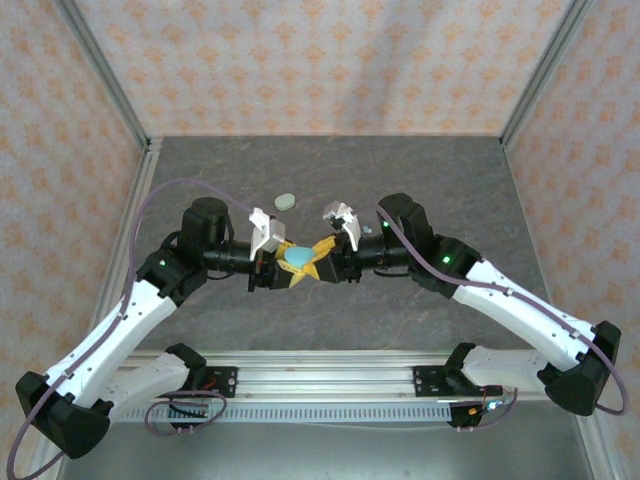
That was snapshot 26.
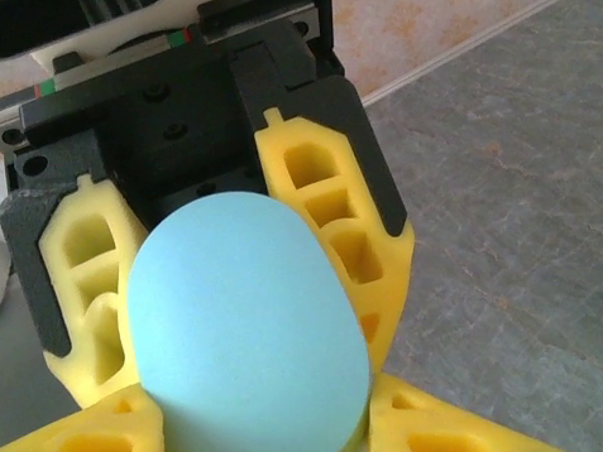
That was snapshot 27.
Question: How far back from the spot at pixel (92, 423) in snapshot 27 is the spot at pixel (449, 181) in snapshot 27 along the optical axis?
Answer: 44.3 cm.

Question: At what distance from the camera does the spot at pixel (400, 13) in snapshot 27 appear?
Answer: 67.6 cm.

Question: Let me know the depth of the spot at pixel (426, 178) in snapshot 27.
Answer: 53.0 cm.

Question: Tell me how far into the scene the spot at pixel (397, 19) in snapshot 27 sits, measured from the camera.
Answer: 68.0 cm.

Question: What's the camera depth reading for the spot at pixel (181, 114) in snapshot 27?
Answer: 13.4 cm.

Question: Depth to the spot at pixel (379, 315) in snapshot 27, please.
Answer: 10.7 cm.

